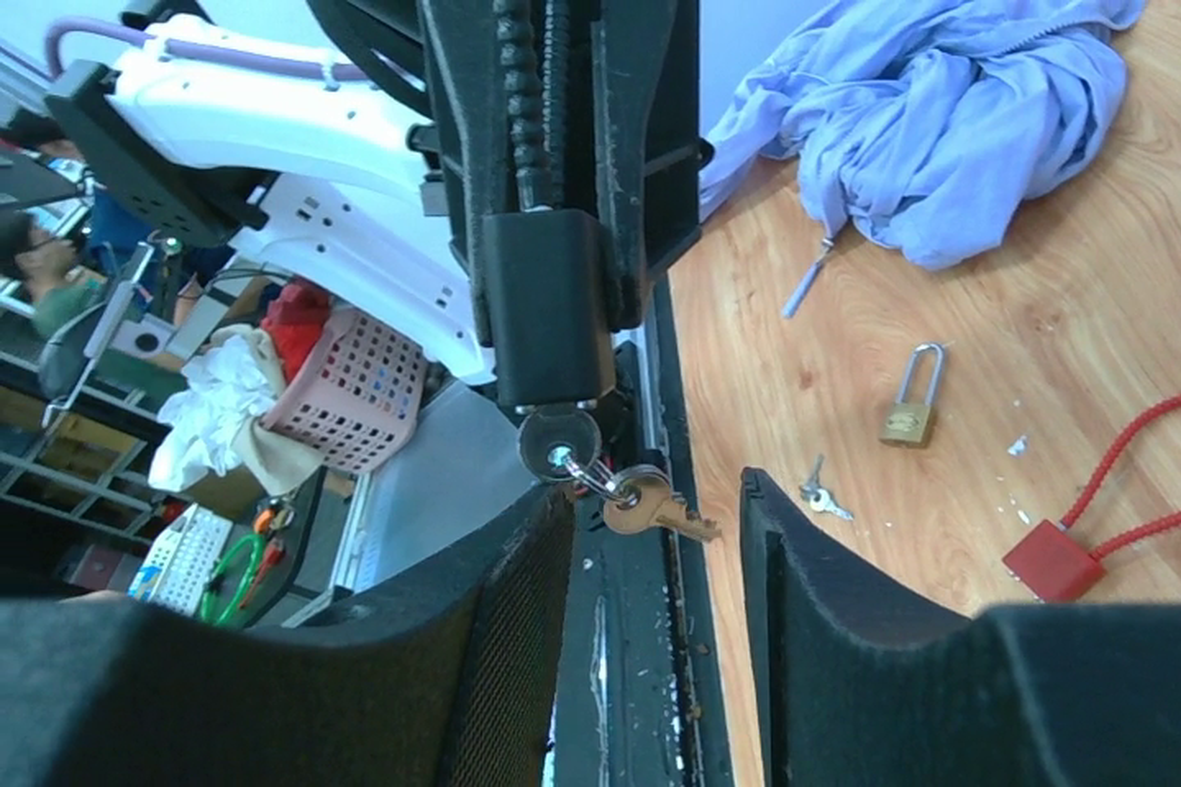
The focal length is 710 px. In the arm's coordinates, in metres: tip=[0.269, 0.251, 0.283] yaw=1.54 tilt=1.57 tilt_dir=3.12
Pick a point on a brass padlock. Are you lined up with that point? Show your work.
Brass padlock: at (906, 433)
Spot straight below the gripper: (1061, 742)
Gap right in the picture ≈ -0.034 m
Gap up in the picture ≈ 0.181 m
Picture right, in the arm's axes = (cos(yaw), sin(yaw)) = (cos(1.54), sin(1.54)) = (0.031, 1.000)
Picture up, in the arm's axes = (-sin(yaw), cos(yaw)) = (-1.000, 0.031)
Move = gap right * picture right + gap up * picture up = -0.034 * (0.031, 1.000) + 0.181 * (-1.000, 0.031) = (-0.182, -0.028) m
New position = tip + move = (0.269, 0.251) + (-0.182, -0.028) = (0.087, 0.223) m
Length of the move = sqrt((-0.182)^2 + (-0.028)^2) = 0.184 m
Lined up (within 0.02 m)? 0.184 >= 0.02, so no
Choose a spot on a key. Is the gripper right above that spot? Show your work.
Key: at (653, 509)
Spot straight below the gripper: (1061, 742)
Gap right in the picture ≈ 0.007 m (as if seen from straight overhead; perspective puts the point's pixel left of the landing spot)
Gap up in the picture ≈ -0.015 m (as if seen from straight overhead; perspective puts the point's pixel above the landing spot)
Picture right, in the arm's axes = (cos(yaw), sin(yaw)) = (cos(1.54), sin(1.54)) = (0.031, 1.000)
Picture up, in the arm's axes = (-sin(yaw), cos(yaw)) = (-1.000, 0.031)
Move = gap right * picture right + gap up * picture up = 0.007 * (0.031, 1.000) + (-0.015) * (-1.000, 0.031) = (0.015, 0.007) m
New position = tip + move = (0.269, 0.251) + (0.015, 0.007) = (0.284, 0.258) m
Length of the move = sqrt(0.015^2 + 0.007^2) = 0.017 m
Lined up (within 0.02 m)? 0.017 < 0.02, so yes
